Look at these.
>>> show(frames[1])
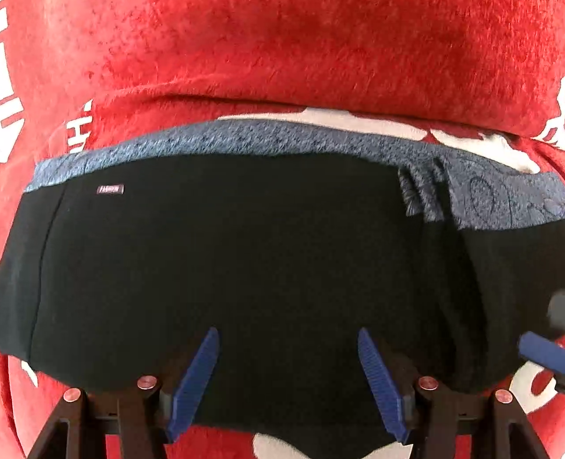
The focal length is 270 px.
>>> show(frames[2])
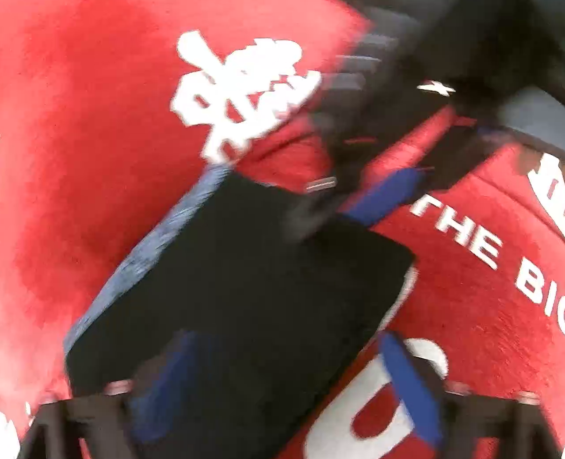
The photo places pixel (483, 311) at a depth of 16.6 cm.
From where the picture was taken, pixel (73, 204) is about 21.7 cm away.
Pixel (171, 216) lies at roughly 27.6 cm from the camera.
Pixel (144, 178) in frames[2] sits 25.0 cm from the camera.
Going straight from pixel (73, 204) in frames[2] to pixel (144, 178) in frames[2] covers 8.2 cm.
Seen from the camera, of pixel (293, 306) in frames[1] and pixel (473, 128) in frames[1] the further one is pixel (473, 128) in frames[1].
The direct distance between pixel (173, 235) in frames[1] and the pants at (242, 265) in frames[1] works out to 5.3 cm.
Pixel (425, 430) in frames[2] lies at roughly 5.8 cm from the camera.
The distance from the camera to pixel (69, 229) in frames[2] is 22.4 cm.
